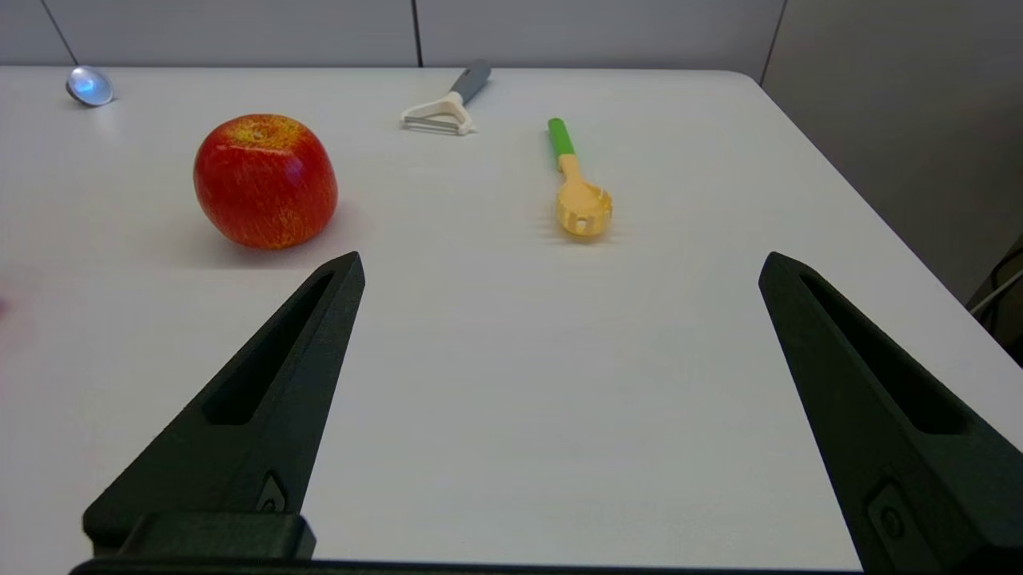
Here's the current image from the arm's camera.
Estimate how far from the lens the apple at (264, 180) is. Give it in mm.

Its depth is about 311 mm.

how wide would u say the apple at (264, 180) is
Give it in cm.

I'd say 8.3 cm.

